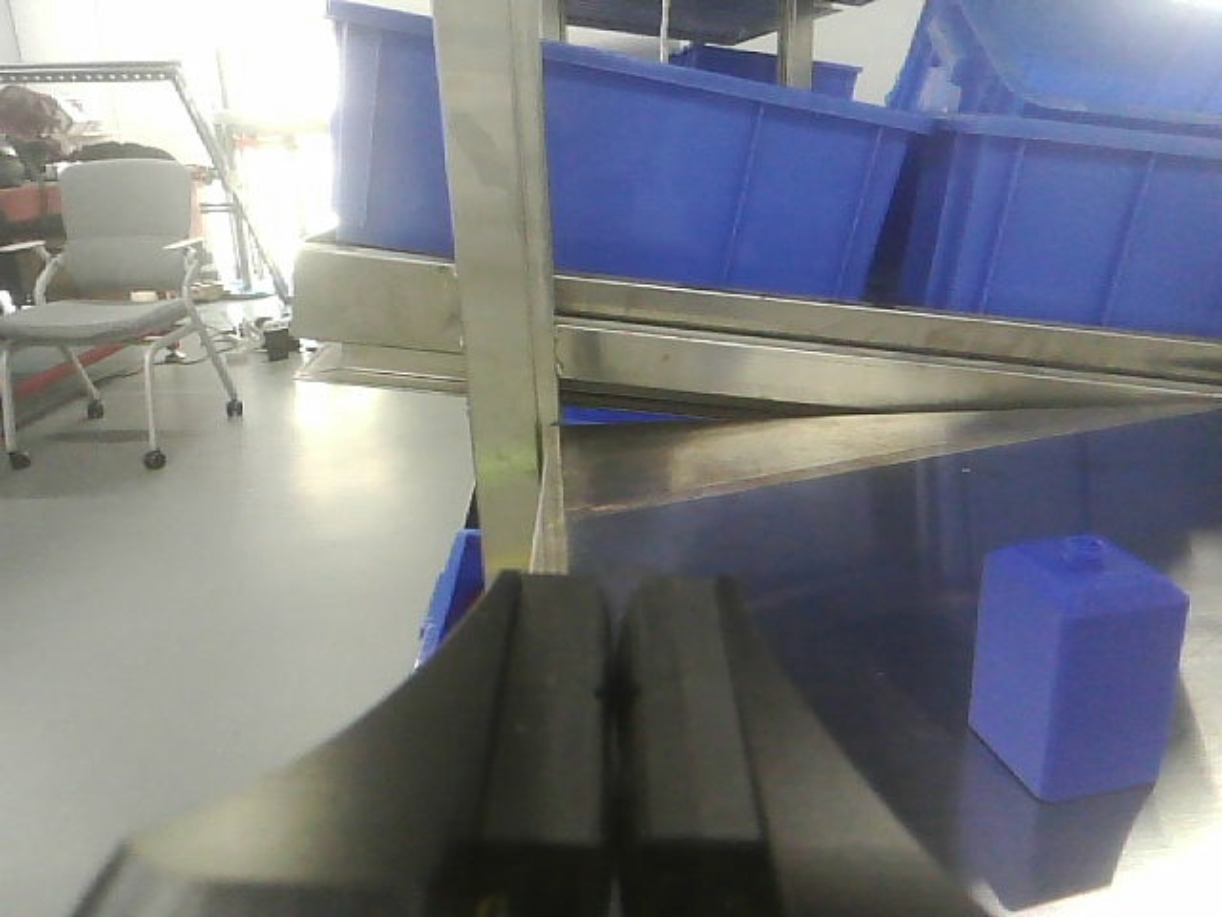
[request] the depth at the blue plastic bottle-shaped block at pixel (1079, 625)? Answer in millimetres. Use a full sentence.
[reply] The blue plastic bottle-shaped block at pixel (1079, 625) appears at a camera distance of 288 millimetres.
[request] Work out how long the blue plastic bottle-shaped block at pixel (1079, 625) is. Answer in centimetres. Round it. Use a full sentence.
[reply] The object referred to as the blue plastic bottle-shaped block at pixel (1079, 625) is roughly 8 centimetres long.
